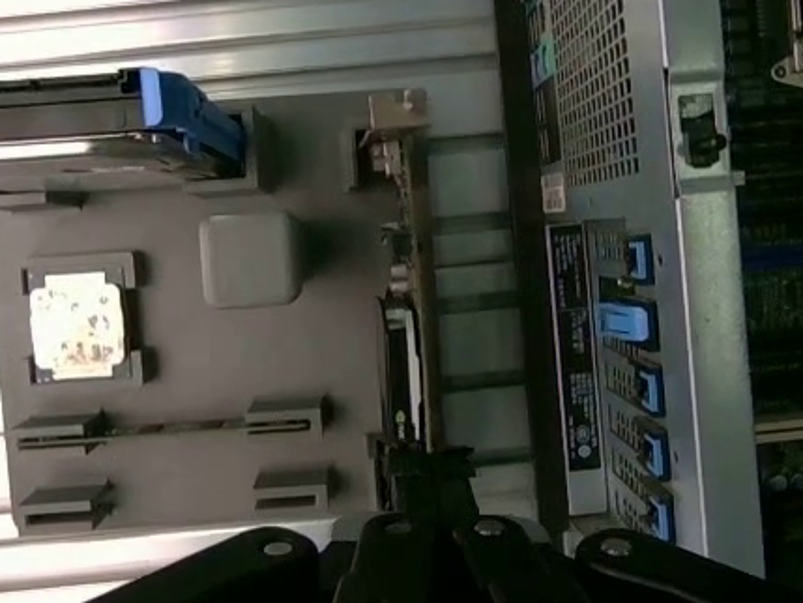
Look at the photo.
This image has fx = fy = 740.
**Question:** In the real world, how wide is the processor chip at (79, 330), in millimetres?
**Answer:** About 44 millimetres, judging by the image.

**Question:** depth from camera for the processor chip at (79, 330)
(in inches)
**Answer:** The depth is 14 inches.

